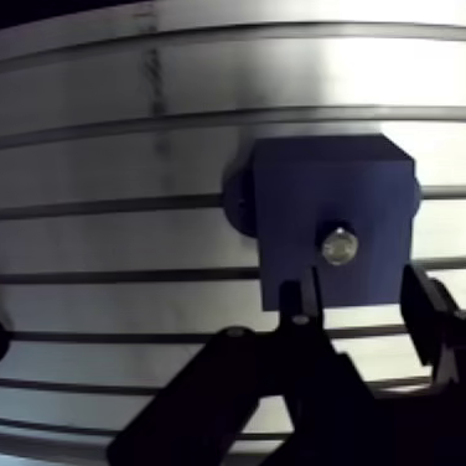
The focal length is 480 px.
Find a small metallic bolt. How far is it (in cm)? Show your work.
Pixel: (340, 247)
Opposite edges: (326, 261), (353, 234)
Apparent span = sqrt((353 - 326)^2 + (261 - 234)^2) = 38 px
True span: about 1.7 cm
Distance from the camera = focal length * true span / apparent span = 480 * 1.7 / 38 = 21.5 cm
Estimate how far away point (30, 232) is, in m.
0.296
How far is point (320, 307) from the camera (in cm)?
14.8
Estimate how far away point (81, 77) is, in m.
0.258
